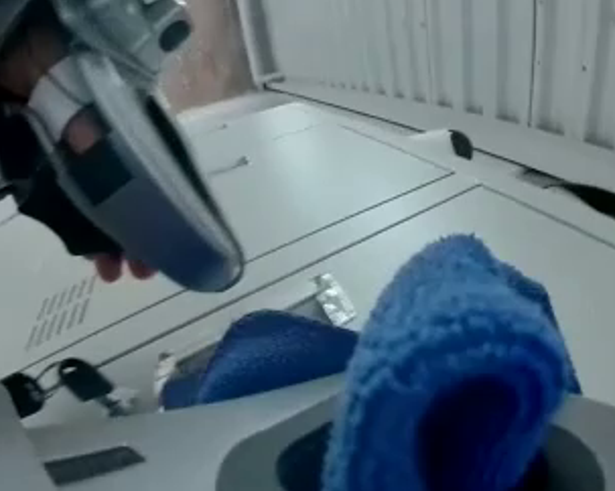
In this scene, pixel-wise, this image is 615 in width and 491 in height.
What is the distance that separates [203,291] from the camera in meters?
0.135

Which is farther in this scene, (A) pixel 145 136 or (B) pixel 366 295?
(B) pixel 366 295

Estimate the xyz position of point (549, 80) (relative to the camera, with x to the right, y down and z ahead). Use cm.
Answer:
(97.2, -70.8, 89.7)

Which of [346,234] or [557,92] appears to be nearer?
[346,234]

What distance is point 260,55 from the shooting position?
4.120 metres

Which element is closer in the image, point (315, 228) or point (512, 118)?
point (315, 228)

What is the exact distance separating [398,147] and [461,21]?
150.2 cm

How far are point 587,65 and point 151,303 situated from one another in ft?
4.673

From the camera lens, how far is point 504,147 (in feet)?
3.606

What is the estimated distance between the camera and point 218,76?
4185 millimetres

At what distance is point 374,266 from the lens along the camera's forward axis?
0.608 feet

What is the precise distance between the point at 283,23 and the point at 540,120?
3.690m

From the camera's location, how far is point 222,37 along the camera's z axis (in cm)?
393.9

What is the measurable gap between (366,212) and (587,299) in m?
0.166

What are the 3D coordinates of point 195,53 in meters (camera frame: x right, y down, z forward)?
(-1.702, -2.541, 3.952)

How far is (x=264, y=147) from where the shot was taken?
1.459 feet

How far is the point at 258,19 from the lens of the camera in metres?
3.860
